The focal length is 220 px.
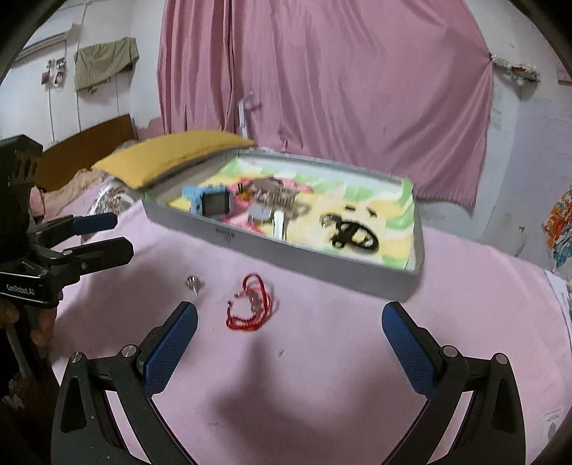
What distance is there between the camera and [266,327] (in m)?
0.161

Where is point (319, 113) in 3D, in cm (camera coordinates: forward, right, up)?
(116.1, 19.5, 77.9)

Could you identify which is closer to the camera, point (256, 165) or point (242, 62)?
point (256, 165)

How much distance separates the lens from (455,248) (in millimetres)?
236

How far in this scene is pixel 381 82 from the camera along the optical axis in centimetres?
88.5

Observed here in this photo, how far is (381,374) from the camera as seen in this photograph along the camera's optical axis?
126 millimetres

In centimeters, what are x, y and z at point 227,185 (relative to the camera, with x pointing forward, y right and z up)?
(36.0, -10.2, 9.7)

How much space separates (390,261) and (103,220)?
1.005 ft

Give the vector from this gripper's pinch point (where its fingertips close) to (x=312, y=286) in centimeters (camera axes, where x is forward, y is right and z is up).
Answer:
(6.4, 2.1, -0.3)

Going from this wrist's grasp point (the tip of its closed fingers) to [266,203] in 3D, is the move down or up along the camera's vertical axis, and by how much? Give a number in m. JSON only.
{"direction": "up", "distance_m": 0.082}

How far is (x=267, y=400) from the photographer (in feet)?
0.379

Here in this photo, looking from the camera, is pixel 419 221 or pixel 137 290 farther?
pixel 419 221

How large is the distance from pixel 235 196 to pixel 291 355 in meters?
0.247

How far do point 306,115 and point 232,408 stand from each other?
55.94 inches

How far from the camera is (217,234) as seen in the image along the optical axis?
0.720ft

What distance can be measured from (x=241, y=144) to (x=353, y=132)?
2.236 feet

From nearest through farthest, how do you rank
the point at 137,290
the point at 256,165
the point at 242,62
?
the point at 137,290 → the point at 256,165 → the point at 242,62

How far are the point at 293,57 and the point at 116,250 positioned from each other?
4.726ft

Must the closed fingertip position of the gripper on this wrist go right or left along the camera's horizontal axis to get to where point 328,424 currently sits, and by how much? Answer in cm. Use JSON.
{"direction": "right", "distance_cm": 2.5}

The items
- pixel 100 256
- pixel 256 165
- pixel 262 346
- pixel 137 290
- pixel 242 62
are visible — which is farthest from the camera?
pixel 242 62

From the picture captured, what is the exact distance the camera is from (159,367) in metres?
0.063

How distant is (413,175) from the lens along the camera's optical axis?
1.102 metres

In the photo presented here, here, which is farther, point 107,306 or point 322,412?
point 107,306

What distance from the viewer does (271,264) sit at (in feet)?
0.699

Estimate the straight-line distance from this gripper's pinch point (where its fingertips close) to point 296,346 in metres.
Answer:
0.045

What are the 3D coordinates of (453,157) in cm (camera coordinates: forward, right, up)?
(90.8, 93.8, 47.6)

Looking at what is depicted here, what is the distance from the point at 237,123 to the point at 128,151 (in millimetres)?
958
